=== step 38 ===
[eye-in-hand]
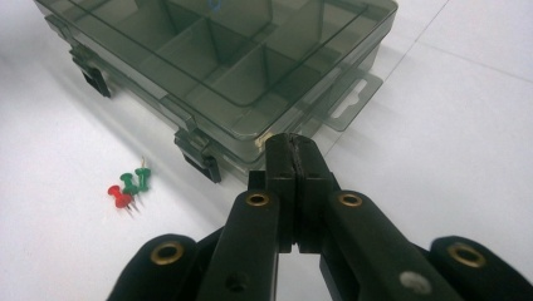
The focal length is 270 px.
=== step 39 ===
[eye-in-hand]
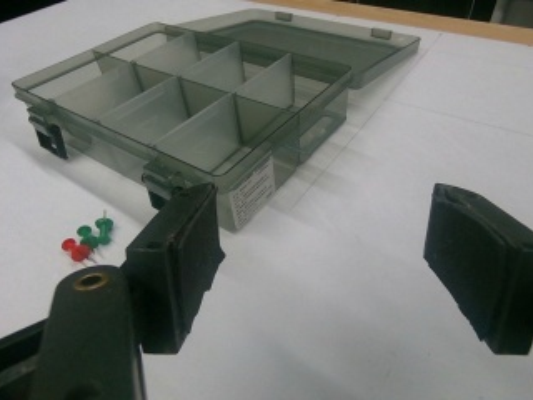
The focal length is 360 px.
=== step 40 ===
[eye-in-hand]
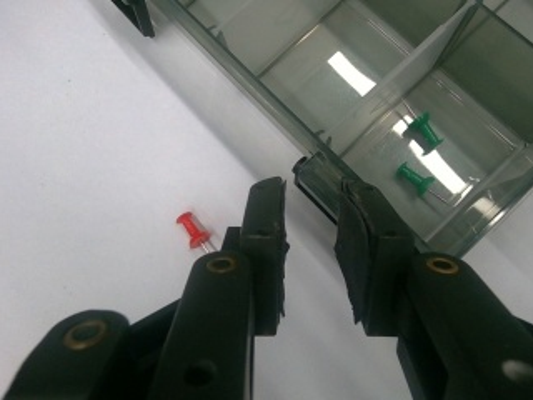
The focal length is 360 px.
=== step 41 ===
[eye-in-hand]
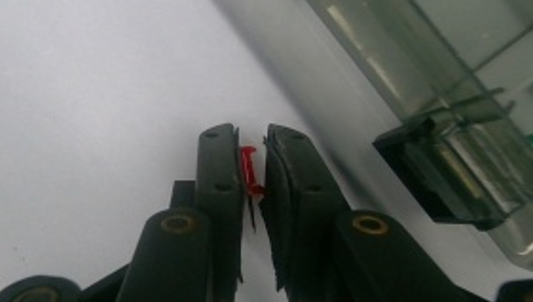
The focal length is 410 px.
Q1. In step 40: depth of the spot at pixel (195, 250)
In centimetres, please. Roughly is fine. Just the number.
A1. 15

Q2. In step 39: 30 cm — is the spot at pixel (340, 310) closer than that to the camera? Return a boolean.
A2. True

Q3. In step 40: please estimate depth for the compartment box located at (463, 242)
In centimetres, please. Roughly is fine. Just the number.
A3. 10

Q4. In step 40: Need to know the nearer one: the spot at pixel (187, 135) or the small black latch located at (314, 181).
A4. small black latch located at (314, 181)

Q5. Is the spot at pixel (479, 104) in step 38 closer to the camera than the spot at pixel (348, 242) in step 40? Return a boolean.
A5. False

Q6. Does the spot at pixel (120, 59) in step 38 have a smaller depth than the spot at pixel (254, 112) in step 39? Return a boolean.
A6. True

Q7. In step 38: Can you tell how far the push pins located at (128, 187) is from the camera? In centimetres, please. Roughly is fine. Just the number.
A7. 16

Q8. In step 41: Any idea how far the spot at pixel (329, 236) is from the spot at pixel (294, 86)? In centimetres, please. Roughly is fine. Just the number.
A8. 5

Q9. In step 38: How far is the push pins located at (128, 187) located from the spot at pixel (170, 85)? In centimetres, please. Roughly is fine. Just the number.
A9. 7

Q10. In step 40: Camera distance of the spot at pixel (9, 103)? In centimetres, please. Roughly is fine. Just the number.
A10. 17

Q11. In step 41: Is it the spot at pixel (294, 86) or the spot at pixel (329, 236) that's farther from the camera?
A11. spot at pixel (294, 86)

